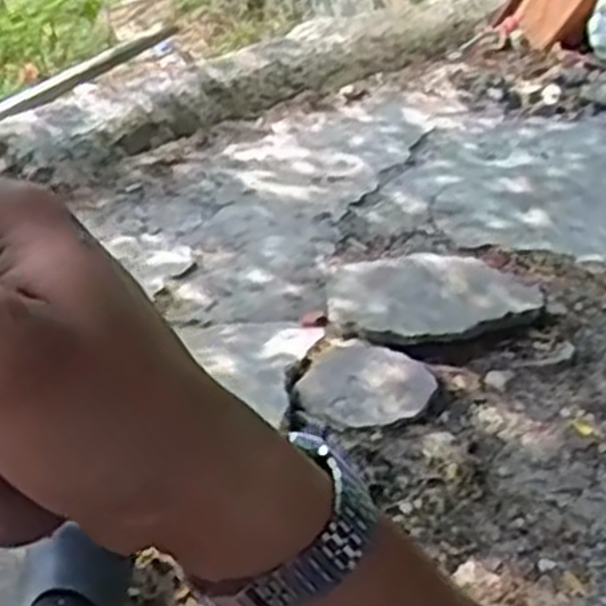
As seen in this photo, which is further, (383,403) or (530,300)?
(530,300)

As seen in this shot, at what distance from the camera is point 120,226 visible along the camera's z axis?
1978mm

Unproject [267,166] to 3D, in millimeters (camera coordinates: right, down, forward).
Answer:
(-78, -301, 2227)

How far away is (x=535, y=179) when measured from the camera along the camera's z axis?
2.235 m

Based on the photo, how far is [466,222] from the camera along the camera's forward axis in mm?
2024

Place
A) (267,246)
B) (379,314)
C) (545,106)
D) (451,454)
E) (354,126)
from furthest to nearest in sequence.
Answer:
(545,106) > (354,126) > (267,246) > (379,314) > (451,454)

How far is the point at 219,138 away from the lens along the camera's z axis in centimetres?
234.7

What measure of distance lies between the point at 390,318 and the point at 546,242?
0.556m

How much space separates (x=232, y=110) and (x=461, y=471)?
1330 millimetres

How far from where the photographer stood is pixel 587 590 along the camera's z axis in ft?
4.054

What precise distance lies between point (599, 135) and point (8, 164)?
1496 mm

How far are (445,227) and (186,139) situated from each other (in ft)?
2.108

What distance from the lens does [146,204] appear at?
202.8 cm

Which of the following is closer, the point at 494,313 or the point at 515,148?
the point at 494,313

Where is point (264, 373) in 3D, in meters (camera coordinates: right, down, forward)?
(-0.058, 0.107, 1.524)

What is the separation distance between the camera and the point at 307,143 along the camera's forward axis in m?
2.383

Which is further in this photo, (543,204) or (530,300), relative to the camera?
(543,204)

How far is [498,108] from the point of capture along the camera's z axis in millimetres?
2702

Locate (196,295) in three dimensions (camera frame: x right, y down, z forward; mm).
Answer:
(-186, -12, 1753)

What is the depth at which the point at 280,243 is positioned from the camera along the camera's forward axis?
1.948 meters

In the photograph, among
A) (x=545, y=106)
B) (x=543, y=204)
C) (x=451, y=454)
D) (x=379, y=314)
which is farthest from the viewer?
(x=545, y=106)

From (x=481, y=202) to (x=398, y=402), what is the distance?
769mm

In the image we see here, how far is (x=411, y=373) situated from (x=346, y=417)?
0.153m
